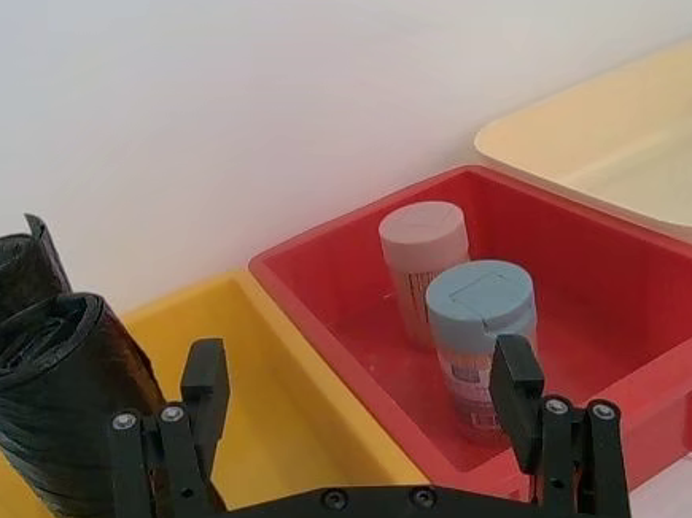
**Question:** Which one is deeper in the image, the surface at column 287, row 339 or the surface at column 379, row 5?
**Answer:** surface at column 379, row 5

**Question:** What's the distance from my viewpoint to the surface at column 212, row 363? [cm] Just the number.
**Answer:** 16.3

**Question:** So how far is the surface at column 662, row 205 from the surface at column 500, row 150? [cm] Just the number.
**Answer:** 14.3

**Question:** Which is nearest the camera out of the surface at column 662, row 205 and the surface at column 64, row 166?
**Answer:** surface at column 64, row 166

**Question:** Range to the surface at column 500, row 150? [cm] Just the number.
**Answer:** 52.7

**Question:** How far would I have to move to get from the surface at column 379, row 5 to the surface at column 287, row 339 in a straight line? [cm] Just the number.
**Answer:** 26.2

